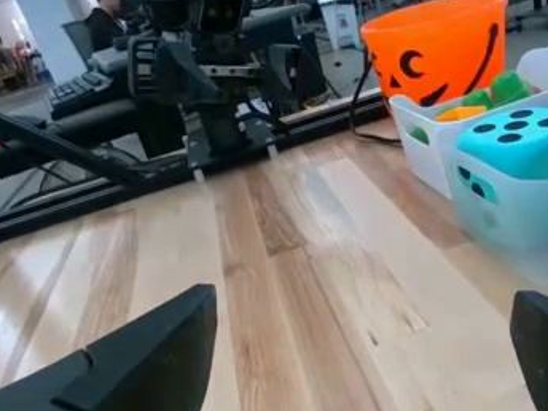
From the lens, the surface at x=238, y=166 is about 730 mm away.
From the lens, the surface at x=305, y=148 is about 719 mm away.
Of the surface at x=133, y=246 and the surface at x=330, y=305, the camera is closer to the surface at x=330, y=305.
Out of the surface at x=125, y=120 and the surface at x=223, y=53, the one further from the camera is the surface at x=125, y=120.
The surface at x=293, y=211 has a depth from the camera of 547 mm.
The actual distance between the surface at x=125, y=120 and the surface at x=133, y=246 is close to 560 mm.
